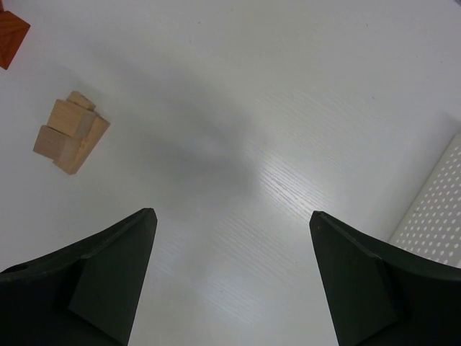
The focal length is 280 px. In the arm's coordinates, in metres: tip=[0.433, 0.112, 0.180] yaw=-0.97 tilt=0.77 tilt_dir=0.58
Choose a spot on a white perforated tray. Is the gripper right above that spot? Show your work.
White perforated tray: pixel (428, 232)
Going straight down, the gripper lands at: (228, 180)
Error right in the image ~ 0.217 m
Error up in the image ~ -0.053 m
Image right, in the arm's axes = (cos(yaw), sin(yaw)) = (cos(-0.97), sin(-0.97)) = (0.565, -0.825)
Image up, in the arm's axes = (-sin(yaw), cos(yaw)) = (0.825, 0.565)
Move = error right * image right + error up * image up = 0.217 * (0.565, -0.825) + (-0.053) * (0.825, 0.565) = (0.079, -0.209) m
New position = tip + move = (0.433, 0.112) + (0.079, -0.209) = (0.512, -0.097) m
Distance to move = sqrt(0.079**2 + (-0.209)**2) = 0.223 m
Lined up (within 0.02 m)? 0.223 >= 0.02, so no
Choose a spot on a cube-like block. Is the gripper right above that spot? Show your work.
Cube-like block: pixel (75, 97)
Going straight down, the gripper lands at: (228, 180)
Error right in the image ~ -0.171 m
Error up in the image ~ 0.097 m
Image right, in the arm's axes = (cos(yaw), sin(yaw)) = (cos(-0.97), sin(-0.97)) = (0.565, -0.825)
Image up, in the arm's axes = (-sin(yaw), cos(yaw)) = (0.825, 0.565)
Move = error right * image right + error up * image up = -0.171 * (0.565, -0.825) + 0.097 * (0.825, 0.565) = (-0.017, 0.196) m
New position = tip + move = (0.433, 0.112) + (-0.017, 0.196) = (0.416, 0.308) m
Distance to move = sqrt((-0.017)**2 + 0.196**2) = 0.197 m
Lined up (within 0.02 m)? 0.197 >= 0.02, so no
